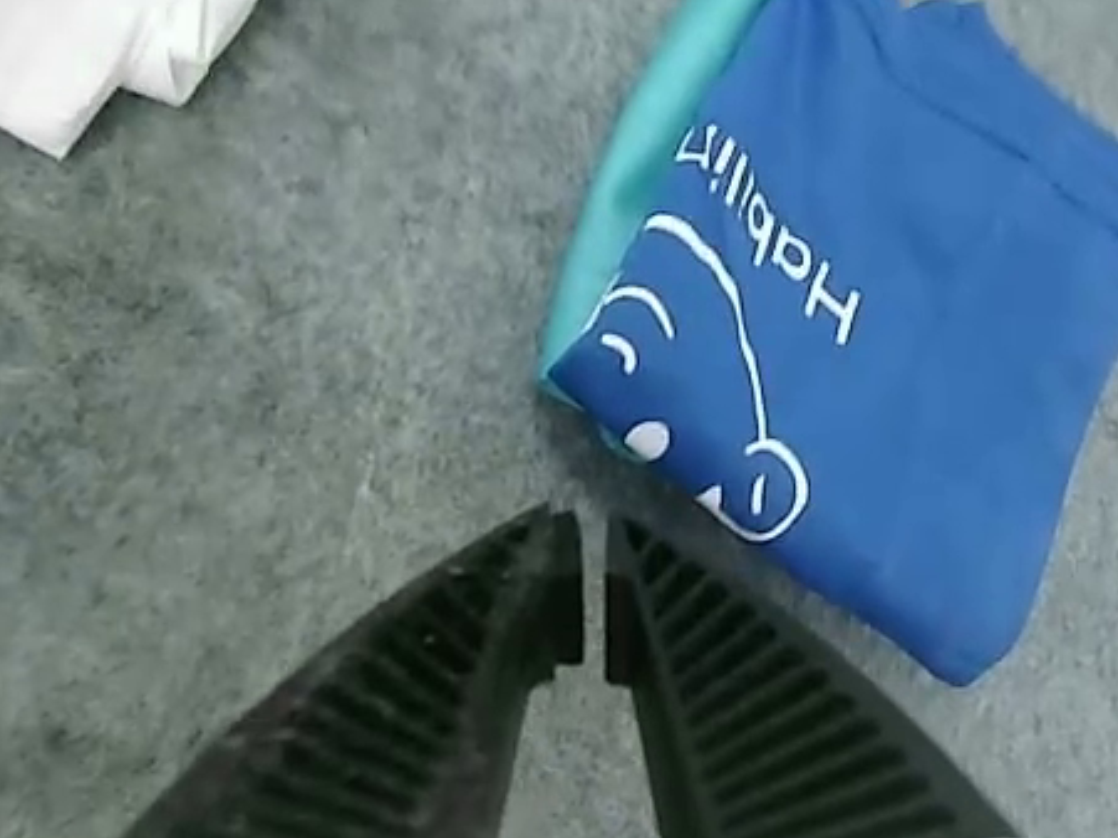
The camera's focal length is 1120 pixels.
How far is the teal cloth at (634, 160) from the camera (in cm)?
31.5
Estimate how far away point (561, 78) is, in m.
0.307
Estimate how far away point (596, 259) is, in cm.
29.0
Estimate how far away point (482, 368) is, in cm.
28.2
